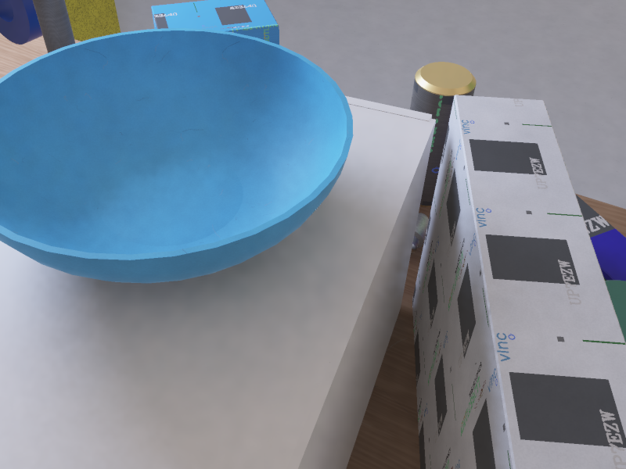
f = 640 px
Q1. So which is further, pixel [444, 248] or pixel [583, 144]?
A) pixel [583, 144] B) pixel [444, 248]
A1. A)

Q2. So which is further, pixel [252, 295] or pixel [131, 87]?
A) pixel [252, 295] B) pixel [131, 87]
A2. B)

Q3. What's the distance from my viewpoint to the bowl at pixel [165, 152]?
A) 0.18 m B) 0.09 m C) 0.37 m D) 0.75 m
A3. C)

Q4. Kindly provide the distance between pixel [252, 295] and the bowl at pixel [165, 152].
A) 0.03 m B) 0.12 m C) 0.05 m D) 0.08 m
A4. B)

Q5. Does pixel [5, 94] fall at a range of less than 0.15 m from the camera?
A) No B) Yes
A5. A)

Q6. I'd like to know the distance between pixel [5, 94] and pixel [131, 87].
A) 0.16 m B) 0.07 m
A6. B)

